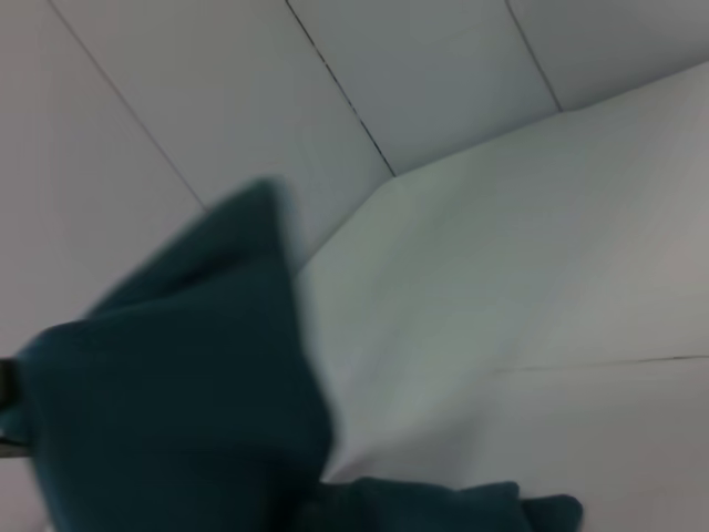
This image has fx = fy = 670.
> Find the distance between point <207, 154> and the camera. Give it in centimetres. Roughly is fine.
107 centimetres
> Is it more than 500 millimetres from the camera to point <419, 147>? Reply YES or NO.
YES
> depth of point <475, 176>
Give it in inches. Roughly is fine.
40 inches
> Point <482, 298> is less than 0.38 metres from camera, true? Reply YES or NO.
NO
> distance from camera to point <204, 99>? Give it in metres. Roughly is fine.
1.08 metres
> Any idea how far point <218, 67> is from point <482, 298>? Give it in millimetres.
653 millimetres
